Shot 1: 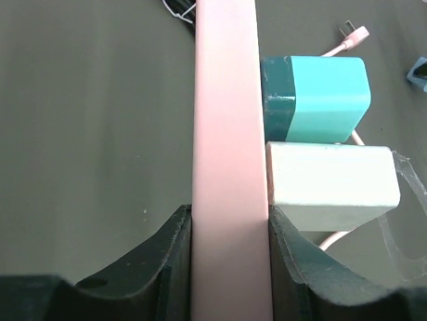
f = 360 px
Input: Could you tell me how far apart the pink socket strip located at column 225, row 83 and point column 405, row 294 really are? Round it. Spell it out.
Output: Five inches.
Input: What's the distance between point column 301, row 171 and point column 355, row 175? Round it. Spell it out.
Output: One inch.
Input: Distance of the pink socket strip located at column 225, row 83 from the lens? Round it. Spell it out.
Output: Six inches.
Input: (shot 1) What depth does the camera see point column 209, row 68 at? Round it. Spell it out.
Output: Six inches.
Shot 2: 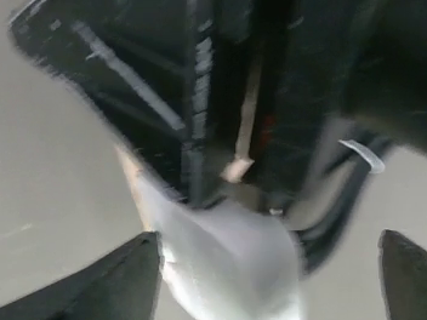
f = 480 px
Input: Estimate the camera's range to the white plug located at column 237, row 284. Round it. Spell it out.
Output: Five inches.
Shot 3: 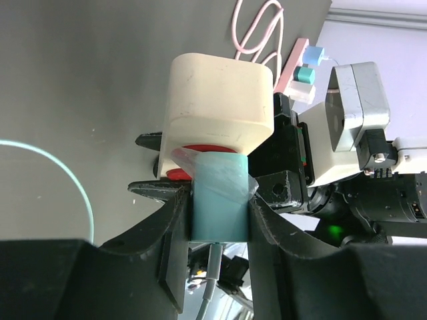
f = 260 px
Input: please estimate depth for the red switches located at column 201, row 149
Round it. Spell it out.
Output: Five inches.
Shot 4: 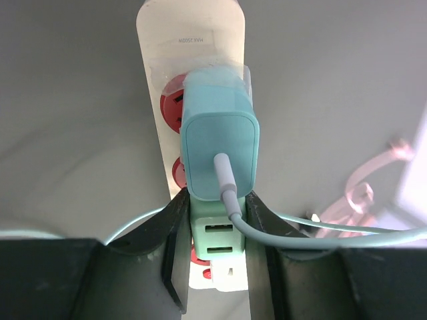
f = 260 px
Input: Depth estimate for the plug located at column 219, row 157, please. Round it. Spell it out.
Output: Four inches.
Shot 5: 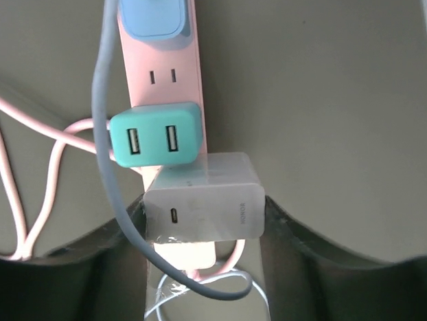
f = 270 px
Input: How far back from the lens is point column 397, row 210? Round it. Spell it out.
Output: Eight inches.
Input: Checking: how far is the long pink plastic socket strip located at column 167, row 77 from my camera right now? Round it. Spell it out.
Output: Six inches.
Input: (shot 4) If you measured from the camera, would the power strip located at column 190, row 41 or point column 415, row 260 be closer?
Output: Point column 415, row 260.
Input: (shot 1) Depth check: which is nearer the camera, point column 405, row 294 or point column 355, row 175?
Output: Point column 405, row 294.
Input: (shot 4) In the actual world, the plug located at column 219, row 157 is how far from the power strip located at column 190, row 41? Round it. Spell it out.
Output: Two inches.
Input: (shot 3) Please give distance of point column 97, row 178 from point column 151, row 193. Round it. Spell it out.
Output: Seven inches.
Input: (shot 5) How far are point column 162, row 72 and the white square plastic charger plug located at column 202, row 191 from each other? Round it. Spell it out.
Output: Three inches.
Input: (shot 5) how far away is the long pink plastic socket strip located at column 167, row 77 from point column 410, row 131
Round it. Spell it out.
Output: Seven inches.
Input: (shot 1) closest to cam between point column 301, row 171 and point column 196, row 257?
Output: Point column 196, row 257.
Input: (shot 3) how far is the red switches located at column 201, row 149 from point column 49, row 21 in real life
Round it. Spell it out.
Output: Eight inches.
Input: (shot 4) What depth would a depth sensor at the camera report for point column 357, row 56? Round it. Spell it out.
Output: Twelve inches.
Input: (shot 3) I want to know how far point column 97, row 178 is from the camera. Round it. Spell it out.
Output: Thirteen inches.
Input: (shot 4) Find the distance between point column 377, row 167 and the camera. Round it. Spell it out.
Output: Twenty-three inches.
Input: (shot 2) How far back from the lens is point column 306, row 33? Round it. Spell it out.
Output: Three inches.
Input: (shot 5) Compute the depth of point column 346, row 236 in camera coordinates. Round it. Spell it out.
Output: Nine inches.
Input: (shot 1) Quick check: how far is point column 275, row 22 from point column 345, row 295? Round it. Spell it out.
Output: Seventeen inches.
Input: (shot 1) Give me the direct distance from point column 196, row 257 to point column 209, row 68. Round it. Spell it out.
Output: Three inches.
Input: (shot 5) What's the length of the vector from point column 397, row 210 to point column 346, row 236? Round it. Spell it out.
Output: Two inches.
